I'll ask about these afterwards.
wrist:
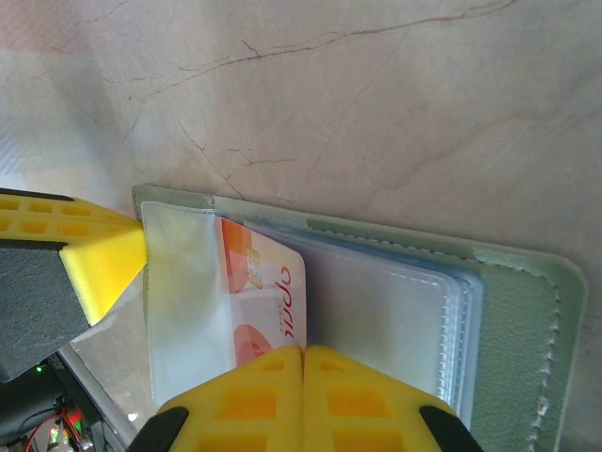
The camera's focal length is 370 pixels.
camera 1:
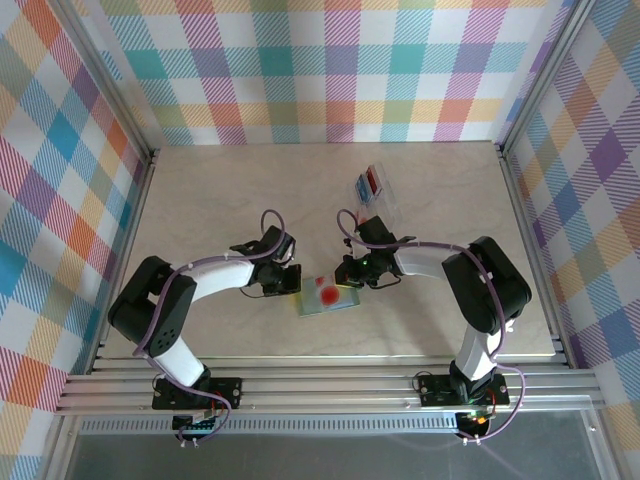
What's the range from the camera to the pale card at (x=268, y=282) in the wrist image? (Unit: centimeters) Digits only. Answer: 10.8
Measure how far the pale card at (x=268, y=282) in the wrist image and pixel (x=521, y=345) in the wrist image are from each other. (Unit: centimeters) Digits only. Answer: 6.4
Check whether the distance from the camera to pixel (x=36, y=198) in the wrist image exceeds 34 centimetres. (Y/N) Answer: N.
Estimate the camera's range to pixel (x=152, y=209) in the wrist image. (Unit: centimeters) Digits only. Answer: 14.8
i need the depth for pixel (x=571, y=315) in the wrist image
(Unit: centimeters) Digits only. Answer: 6.5
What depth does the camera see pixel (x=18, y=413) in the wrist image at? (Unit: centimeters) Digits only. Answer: 34.4
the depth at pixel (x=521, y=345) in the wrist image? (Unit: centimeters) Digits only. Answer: 7.2
